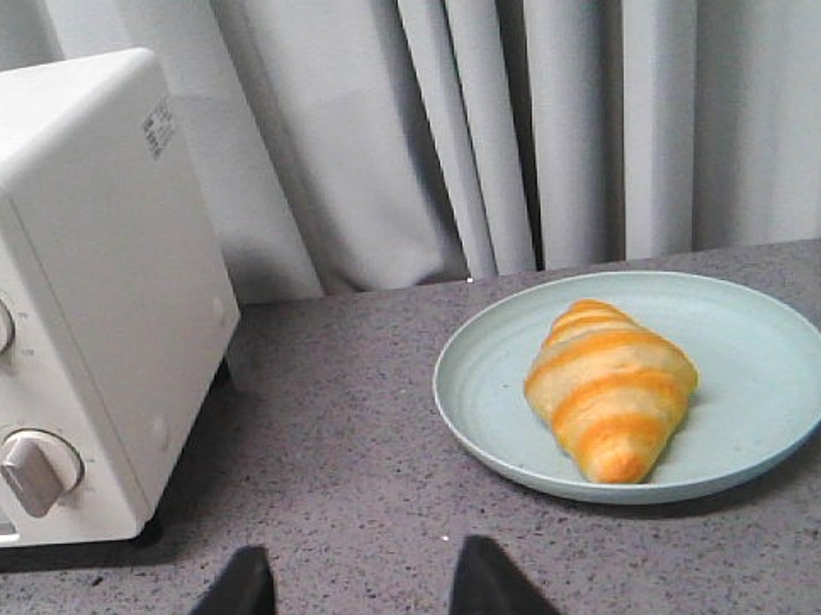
Could you work out the distance between the bread at pixel (609,384) and the pale teal plate at pixel (767,372)?
Answer:
102 mm
Looking at the bread, how wide is it?
Answer:
79 mm
